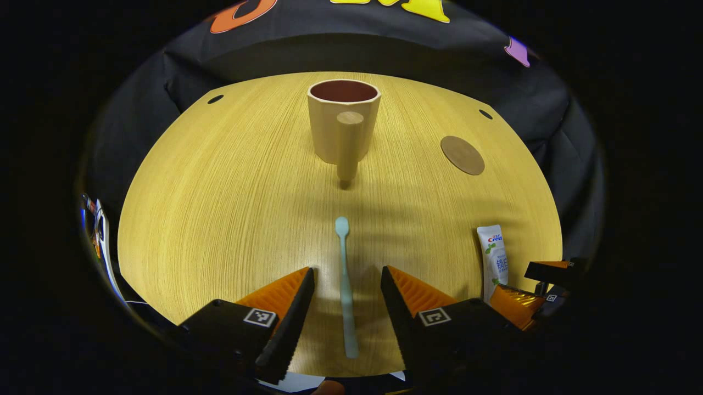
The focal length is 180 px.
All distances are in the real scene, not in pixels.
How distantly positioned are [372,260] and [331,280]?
4.5 centimetres

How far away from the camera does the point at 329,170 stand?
206mm

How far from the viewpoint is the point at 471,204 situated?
0.198 m

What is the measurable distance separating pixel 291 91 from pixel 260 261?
1.240 ft

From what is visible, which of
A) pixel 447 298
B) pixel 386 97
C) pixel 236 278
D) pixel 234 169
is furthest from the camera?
pixel 386 97

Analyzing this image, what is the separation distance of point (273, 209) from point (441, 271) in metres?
0.197

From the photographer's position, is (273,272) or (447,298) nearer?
(447,298)

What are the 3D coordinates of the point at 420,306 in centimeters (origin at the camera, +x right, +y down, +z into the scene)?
(4.0, 7.0, 7.8)

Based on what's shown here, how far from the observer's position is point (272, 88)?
1.040ft

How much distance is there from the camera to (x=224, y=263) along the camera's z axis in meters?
0.143

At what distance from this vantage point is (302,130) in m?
0.238

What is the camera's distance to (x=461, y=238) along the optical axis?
0.175 m

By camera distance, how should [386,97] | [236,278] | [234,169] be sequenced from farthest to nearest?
[386,97], [234,169], [236,278]

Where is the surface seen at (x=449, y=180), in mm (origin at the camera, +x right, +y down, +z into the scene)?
(136, -32, 214)

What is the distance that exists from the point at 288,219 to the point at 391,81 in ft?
1.535

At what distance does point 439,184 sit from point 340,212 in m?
0.134

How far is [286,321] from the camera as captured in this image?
65mm

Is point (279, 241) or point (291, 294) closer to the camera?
point (291, 294)

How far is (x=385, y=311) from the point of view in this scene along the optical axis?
0.135 metres

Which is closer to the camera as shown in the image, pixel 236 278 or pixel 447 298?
pixel 447 298

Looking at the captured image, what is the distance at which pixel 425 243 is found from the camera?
0.560 ft

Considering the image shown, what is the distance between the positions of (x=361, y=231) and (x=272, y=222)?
0.307 ft

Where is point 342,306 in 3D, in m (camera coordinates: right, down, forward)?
(-0.008, 0.112, 0.136)
